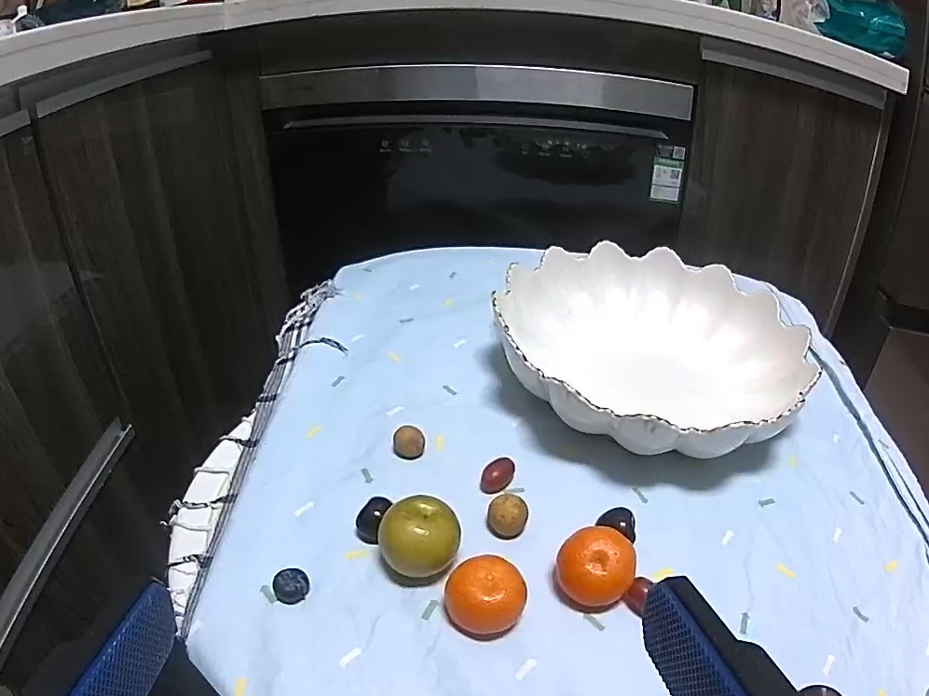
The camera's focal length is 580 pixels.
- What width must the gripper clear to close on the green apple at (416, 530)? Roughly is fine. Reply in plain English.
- I'd estimate 5 cm.
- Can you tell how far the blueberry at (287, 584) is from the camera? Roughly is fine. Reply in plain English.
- About 32 cm.
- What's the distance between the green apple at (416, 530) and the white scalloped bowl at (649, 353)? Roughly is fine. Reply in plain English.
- Close to 31 cm.
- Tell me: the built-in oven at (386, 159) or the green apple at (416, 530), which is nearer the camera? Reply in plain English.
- Looks like the green apple.
